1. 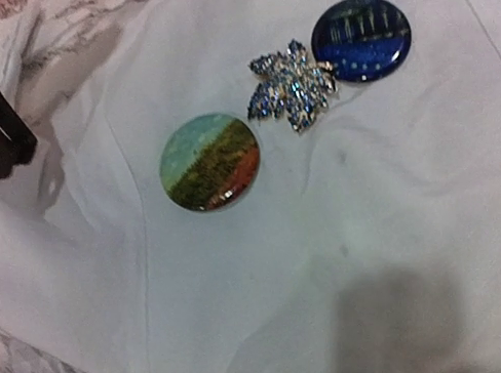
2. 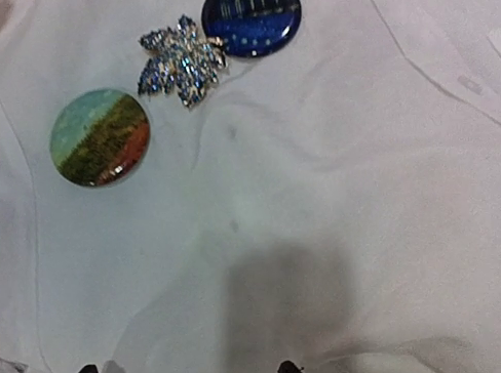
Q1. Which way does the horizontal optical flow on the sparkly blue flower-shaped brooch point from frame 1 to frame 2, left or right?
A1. left

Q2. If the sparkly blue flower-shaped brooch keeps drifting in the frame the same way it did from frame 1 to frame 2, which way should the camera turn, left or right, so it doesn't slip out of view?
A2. left

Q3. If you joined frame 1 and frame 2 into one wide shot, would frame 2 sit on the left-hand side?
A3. no

